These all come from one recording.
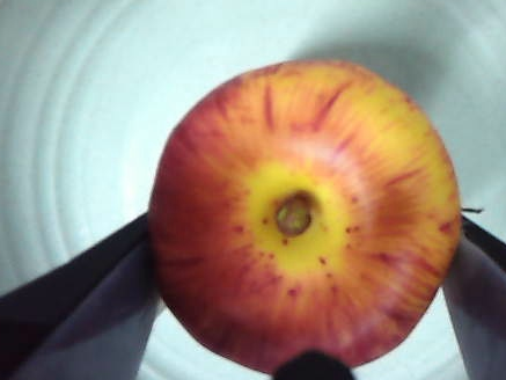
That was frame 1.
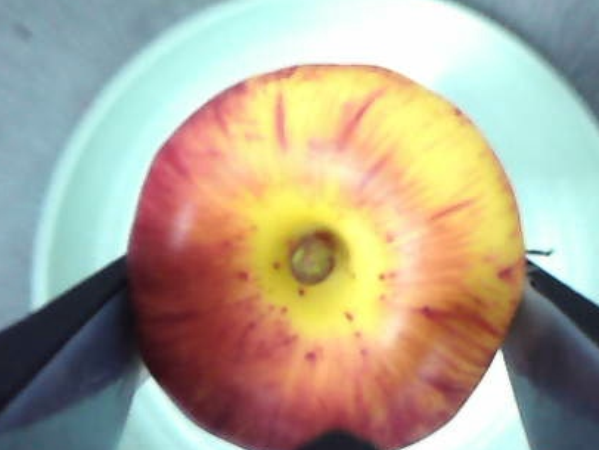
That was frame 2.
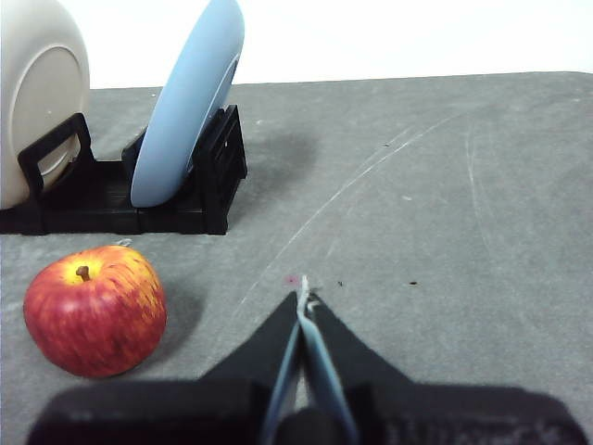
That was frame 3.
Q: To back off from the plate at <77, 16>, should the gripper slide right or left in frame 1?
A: right
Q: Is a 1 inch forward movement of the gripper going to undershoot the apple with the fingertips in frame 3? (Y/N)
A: Y
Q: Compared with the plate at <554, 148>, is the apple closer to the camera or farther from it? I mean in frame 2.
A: closer
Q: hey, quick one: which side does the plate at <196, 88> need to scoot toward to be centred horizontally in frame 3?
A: right
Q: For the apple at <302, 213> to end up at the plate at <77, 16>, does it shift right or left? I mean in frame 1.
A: left
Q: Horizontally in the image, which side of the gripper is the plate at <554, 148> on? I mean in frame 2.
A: right
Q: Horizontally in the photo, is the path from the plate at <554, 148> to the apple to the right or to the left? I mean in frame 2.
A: left
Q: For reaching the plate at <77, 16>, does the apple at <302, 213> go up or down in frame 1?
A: up
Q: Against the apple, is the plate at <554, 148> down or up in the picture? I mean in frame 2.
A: up
